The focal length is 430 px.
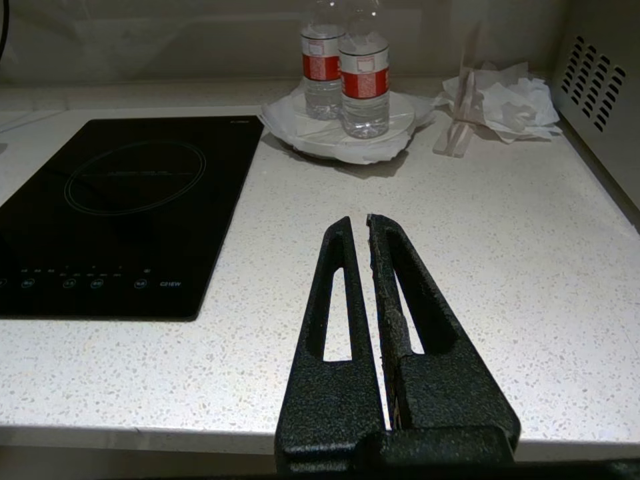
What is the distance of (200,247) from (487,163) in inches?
15.34

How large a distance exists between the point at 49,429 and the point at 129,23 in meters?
0.618

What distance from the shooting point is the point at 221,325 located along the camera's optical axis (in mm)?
398

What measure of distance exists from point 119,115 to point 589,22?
73.3 centimetres

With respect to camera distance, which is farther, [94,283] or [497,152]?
[497,152]

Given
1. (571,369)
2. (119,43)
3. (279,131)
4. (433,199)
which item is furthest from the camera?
(119,43)

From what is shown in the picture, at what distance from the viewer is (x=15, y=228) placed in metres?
0.521

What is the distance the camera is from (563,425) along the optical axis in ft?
1.014

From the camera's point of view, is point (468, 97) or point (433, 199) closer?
point (433, 199)

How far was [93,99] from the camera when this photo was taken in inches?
30.44

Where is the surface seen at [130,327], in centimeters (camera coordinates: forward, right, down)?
(40.4, -17.6, 8.1)

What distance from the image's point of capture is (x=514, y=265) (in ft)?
1.421

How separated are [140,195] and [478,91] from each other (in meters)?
0.490

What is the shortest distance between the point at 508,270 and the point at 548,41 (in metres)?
0.455

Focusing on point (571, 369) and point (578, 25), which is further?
point (578, 25)

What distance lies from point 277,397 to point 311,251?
168 millimetres

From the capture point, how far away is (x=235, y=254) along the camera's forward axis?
1.538 feet

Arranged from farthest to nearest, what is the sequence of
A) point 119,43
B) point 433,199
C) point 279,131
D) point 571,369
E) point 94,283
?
1. point 119,43
2. point 279,131
3. point 433,199
4. point 94,283
5. point 571,369

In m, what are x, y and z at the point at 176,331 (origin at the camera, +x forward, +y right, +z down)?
(0.396, -0.131, 0.084)

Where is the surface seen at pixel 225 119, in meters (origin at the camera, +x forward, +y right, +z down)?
(0.711, -0.156, -0.199)

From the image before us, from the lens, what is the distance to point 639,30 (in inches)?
17.96

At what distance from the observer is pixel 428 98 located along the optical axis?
2.303ft

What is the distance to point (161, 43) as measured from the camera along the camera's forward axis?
2.340ft
